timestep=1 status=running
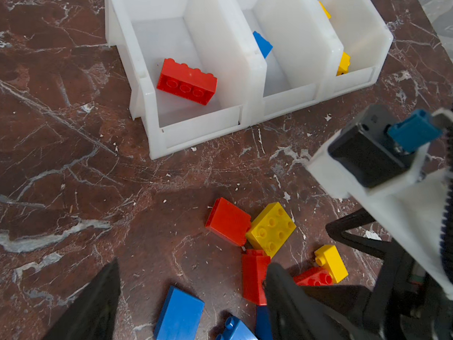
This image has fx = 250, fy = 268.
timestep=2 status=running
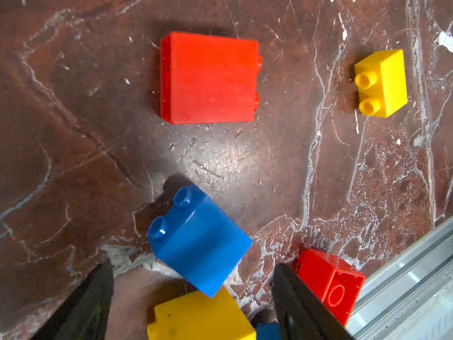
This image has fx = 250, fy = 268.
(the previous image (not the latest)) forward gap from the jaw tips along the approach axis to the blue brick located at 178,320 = 6 cm
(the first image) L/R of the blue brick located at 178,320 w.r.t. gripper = Left
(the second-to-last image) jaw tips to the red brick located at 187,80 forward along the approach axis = 21 cm
